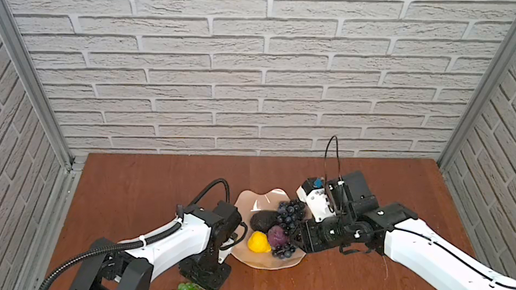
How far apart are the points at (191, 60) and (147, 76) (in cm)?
13.3
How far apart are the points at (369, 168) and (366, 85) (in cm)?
27.5
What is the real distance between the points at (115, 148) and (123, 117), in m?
0.129
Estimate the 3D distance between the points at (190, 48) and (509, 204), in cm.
89.0
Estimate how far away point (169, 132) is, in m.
1.200
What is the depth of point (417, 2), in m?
0.916
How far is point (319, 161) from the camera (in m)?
1.260
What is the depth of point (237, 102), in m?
1.128
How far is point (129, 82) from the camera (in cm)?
107.2
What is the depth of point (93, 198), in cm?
114.2
